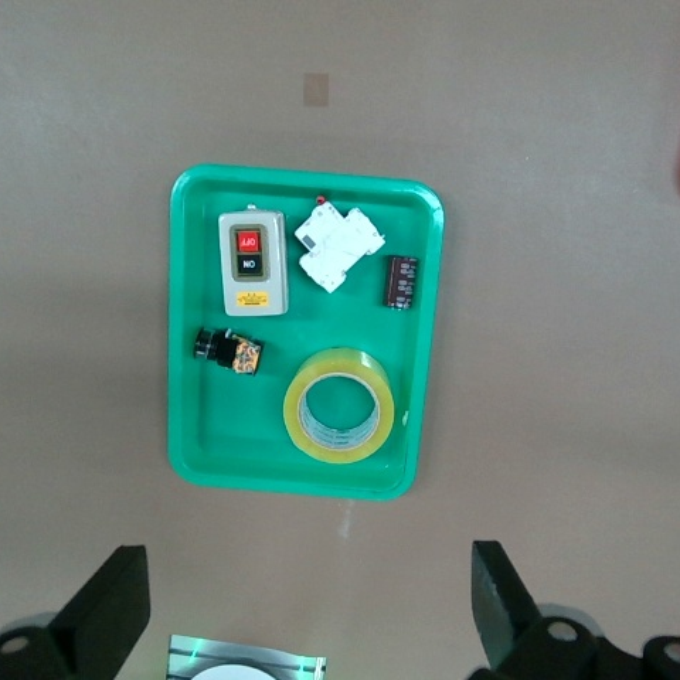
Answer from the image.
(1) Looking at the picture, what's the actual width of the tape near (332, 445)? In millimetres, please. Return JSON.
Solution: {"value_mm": 108}
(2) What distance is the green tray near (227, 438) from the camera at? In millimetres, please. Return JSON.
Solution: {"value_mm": 610}
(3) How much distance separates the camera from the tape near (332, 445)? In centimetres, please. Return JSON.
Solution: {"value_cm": 56.4}
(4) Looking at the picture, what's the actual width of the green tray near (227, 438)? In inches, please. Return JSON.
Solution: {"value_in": 10.4}
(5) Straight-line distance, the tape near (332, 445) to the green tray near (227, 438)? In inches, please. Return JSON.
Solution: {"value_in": 5.0}
